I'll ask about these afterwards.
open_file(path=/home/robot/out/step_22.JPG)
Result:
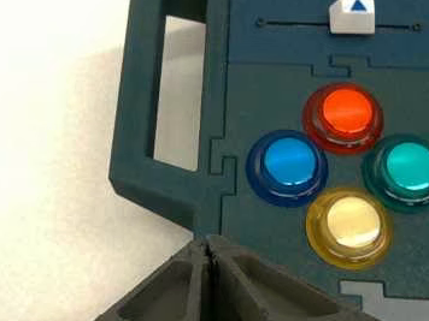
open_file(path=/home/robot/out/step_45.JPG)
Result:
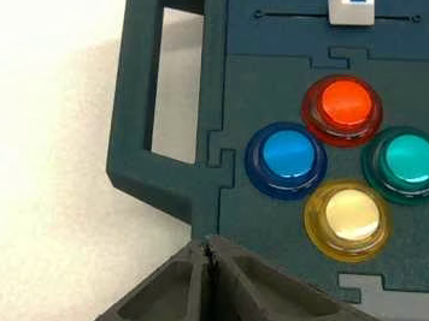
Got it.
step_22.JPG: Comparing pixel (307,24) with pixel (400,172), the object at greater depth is pixel (307,24).
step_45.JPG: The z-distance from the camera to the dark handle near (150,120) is 0.228 m.
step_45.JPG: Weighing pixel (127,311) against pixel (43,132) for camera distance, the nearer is pixel (127,311).
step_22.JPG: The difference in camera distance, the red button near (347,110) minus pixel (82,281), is -0.063 m.
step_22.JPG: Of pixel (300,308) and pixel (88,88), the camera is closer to pixel (300,308).
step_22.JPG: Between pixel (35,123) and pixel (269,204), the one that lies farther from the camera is pixel (35,123).
